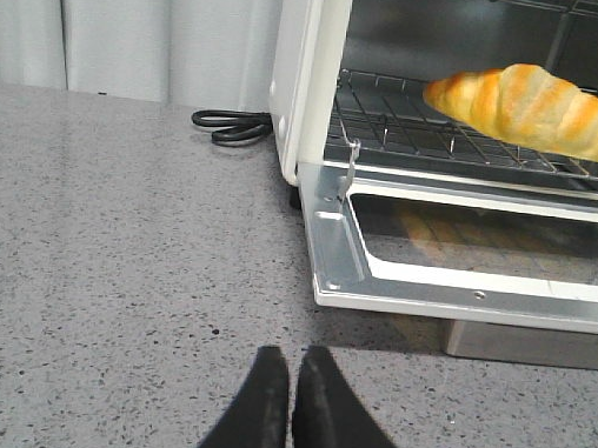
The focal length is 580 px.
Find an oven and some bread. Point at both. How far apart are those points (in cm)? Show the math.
Oven: pixel (537, 249), depth: about 43.3 cm
Bread: pixel (519, 105), depth: about 38.9 cm
Offset in the image plane: about 10.4 cm
Depth offset = 43.3 - 38.9 = 4.4 cm
Distance = sqrt(offset in the image plane^2 + depth offset^2) = sqrt(10.4^2 + 4.4^2) = 11.3 cm
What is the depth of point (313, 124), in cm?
39.6
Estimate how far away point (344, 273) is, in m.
0.288
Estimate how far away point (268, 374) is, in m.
0.098
